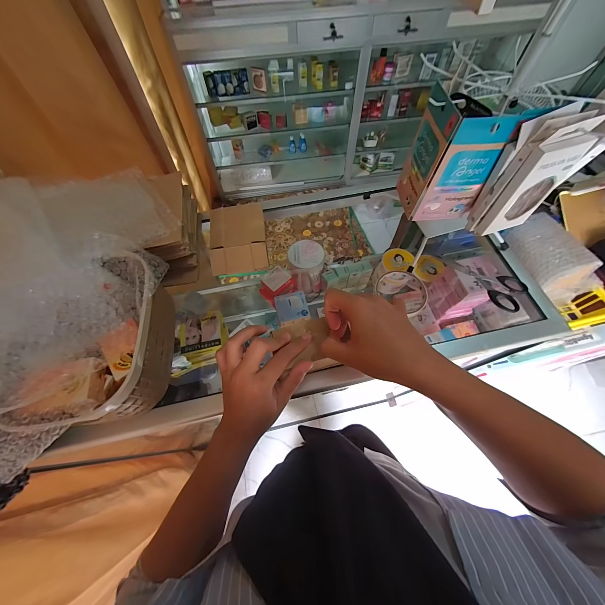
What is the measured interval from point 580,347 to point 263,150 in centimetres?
177.7

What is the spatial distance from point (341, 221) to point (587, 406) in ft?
5.48

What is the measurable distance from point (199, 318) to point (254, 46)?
4.719 feet

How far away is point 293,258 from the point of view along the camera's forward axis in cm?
58.6

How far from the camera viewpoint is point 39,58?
18.06 inches

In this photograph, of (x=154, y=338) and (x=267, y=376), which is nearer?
(x=267, y=376)

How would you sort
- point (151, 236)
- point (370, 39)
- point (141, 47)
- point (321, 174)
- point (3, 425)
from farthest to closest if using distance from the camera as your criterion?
1. point (321, 174)
2. point (370, 39)
3. point (141, 47)
4. point (151, 236)
5. point (3, 425)

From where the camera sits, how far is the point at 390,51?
52.86 inches

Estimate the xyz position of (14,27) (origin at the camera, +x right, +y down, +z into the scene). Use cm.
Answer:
(-47.8, -45.7, 42.2)

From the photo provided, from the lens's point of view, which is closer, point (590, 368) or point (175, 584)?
point (175, 584)

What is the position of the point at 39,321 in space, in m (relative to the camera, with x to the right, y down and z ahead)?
(-0.308, 0.022, 0.298)

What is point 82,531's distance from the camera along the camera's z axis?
0.52 m

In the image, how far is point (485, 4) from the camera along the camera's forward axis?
1157mm

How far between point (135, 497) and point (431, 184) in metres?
1.03

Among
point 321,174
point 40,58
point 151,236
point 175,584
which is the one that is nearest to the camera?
point 175,584

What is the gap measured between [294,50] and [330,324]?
154.0 cm

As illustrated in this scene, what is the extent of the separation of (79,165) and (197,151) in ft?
2.98

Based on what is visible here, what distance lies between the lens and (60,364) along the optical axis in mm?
290

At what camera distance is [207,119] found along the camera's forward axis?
5.339 ft

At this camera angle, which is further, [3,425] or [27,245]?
[27,245]

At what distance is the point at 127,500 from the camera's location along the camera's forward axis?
0.70 meters

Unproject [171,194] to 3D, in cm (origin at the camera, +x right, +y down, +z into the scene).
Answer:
(-21.6, -17.7, 41.9)

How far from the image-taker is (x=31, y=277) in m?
0.30
